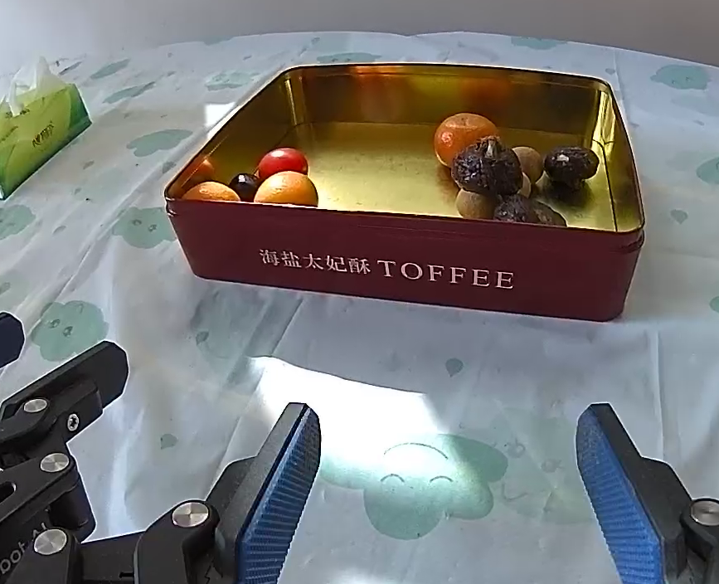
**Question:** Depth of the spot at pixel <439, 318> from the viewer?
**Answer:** 23.3 cm

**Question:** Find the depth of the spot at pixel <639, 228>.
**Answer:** 18.4 cm

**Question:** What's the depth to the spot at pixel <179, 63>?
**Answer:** 57.7 cm

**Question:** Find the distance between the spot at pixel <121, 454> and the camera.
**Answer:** 20.3 cm

